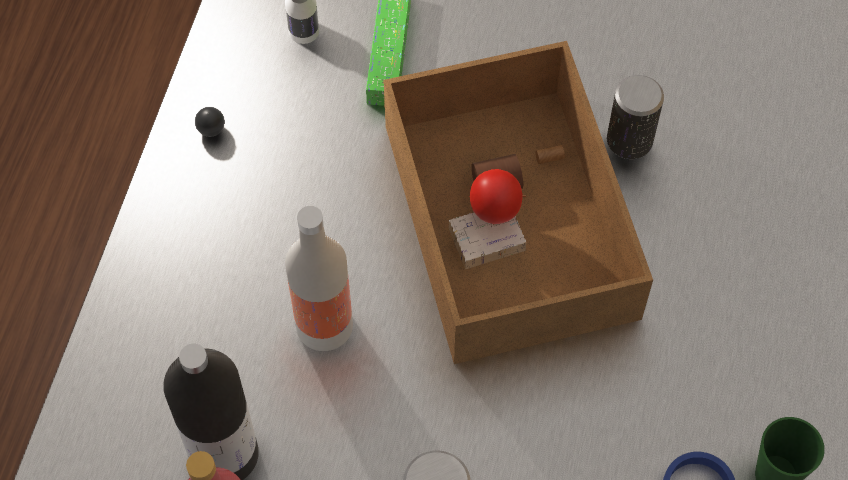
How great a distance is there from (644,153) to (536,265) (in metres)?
0.233

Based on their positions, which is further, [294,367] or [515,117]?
[515,117]

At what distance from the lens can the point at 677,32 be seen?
2330mm

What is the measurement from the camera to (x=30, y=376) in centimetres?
279.5

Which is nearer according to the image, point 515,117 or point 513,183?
point 513,183

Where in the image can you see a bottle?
(319, 284)

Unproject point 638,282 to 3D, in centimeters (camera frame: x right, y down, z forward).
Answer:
(27.2, 5.4, 200.5)

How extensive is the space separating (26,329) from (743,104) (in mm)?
1350

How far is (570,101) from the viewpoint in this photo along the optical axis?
2.202m

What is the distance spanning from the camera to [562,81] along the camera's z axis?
2.224 meters

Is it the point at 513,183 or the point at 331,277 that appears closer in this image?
the point at 331,277

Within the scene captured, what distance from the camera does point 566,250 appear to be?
7.080 feet

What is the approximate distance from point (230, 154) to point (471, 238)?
0.371 meters

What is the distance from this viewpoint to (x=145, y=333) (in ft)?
6.902

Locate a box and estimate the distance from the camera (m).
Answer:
(485, 239), 2.137 m

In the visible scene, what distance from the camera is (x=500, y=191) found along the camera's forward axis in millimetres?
2089

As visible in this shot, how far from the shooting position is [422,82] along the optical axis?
2163mm

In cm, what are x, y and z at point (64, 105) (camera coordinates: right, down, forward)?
(-69.6, -26.0, 305.9)

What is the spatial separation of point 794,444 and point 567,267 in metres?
0.385
